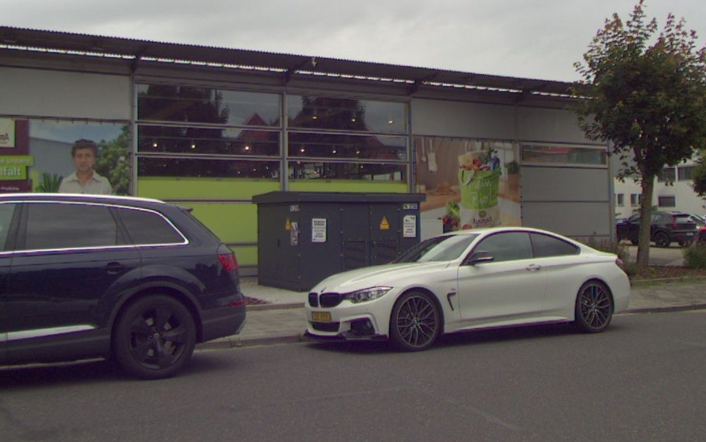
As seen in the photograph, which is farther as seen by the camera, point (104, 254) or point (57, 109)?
point (57, 109)

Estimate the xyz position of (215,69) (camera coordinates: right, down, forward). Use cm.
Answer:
(-326, -345, 1678)

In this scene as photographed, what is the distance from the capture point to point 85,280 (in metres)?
6.45

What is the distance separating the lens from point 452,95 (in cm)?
2033

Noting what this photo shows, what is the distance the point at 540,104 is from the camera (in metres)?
22.1

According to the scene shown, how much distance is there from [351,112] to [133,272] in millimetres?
17230

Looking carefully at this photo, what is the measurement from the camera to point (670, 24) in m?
19.1

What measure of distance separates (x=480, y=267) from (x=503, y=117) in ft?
43.4

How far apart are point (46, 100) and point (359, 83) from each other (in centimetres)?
790

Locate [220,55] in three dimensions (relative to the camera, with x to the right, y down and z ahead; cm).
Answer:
(-309, -369, 1644)

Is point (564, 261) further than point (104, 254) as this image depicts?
Yes

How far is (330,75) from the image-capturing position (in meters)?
18.3

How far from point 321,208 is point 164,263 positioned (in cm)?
746

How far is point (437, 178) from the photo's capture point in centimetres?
2000

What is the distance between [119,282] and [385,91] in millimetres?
13526

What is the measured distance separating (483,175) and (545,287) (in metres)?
11.7

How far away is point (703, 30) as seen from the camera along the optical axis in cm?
1860

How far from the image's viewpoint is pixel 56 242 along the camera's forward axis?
636cm

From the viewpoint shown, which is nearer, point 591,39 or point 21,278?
point 21,278

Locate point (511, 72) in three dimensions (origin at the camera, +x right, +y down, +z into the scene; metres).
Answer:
(4.21, -3.84, 19.58)

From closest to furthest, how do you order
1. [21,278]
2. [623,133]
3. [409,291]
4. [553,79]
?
[21,278] → [409,291] → [623,133] → [553,79]

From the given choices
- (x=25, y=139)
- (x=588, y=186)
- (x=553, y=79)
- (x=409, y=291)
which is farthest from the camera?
(x=588, y=186)

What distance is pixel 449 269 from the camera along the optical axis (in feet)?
28.4
